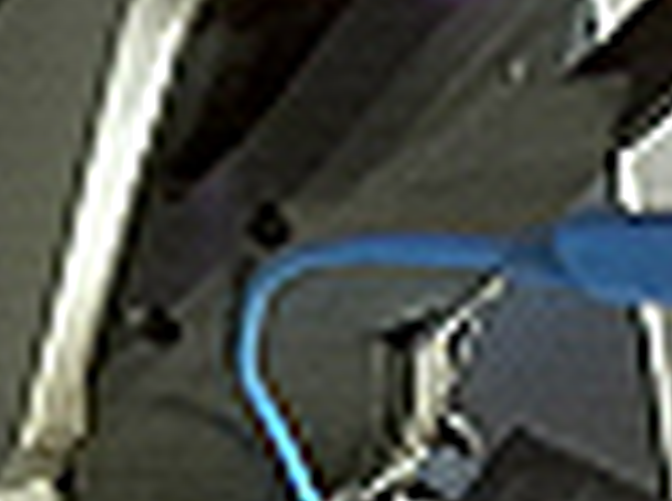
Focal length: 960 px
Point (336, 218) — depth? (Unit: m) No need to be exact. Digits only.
0.17

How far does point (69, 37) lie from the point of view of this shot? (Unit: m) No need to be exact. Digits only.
0.17

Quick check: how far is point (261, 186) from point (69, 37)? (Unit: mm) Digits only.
46

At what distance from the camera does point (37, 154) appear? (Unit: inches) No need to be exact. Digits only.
7

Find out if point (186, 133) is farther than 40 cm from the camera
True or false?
false

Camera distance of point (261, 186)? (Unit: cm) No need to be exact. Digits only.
16

